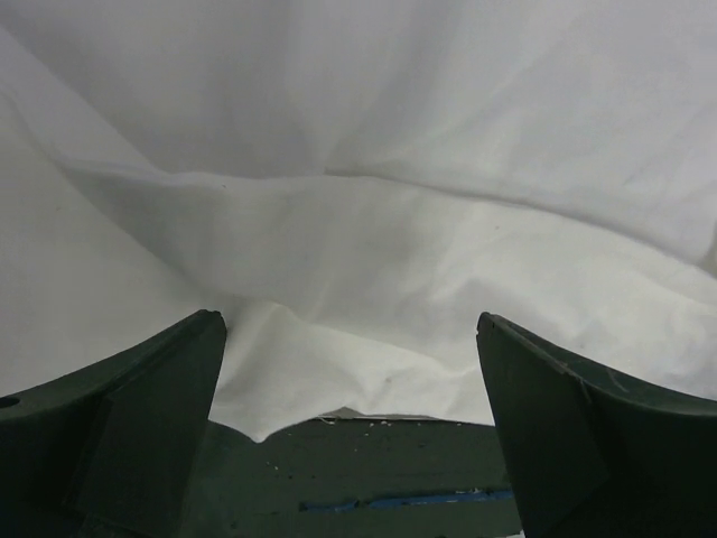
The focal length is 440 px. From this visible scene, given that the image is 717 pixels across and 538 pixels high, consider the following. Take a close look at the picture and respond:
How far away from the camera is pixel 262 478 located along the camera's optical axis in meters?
0.213

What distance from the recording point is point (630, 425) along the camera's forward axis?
69mm

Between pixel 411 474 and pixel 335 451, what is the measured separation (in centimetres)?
5.4

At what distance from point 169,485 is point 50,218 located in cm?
8.7

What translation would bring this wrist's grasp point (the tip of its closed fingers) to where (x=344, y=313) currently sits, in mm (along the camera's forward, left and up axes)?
(36, 3, 1)

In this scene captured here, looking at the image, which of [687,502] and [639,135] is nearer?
[687,502]

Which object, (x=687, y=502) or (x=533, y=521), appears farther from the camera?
(x=533, y=521)

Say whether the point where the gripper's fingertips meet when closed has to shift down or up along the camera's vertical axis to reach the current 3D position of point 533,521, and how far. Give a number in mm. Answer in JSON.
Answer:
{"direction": "down", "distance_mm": 43}

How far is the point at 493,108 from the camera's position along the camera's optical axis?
0.162 metres

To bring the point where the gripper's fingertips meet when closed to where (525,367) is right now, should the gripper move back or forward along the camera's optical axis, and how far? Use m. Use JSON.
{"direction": "back", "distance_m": 0.039}

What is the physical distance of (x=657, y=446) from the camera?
2.48 inches

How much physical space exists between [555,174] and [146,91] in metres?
0.153

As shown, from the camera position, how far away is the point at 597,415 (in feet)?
0.257

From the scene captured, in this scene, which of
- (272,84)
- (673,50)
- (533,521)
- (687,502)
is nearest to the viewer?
(687,502)

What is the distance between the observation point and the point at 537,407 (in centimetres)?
10.4

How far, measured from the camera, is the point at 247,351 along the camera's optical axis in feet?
0.590

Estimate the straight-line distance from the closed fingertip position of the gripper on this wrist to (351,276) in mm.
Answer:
30

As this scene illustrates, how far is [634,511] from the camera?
2.79 inches

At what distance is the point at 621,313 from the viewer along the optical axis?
22.9 cm

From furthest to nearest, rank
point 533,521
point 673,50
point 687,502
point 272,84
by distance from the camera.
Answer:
point 673,50
point 272,84
point 533,521
point 687,502

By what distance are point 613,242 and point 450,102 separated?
0.352 feet

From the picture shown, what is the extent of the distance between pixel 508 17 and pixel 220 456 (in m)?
0.213

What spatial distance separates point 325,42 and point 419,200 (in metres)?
0.064

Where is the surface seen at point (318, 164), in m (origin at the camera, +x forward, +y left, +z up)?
(0.149, 0.014, 0.036)

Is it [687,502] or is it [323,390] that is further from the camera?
[323,390]

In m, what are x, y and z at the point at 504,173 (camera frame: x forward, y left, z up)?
(0.175, -0.058, 0.039)

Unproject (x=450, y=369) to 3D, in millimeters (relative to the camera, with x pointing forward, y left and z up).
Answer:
(205, -43, -46)
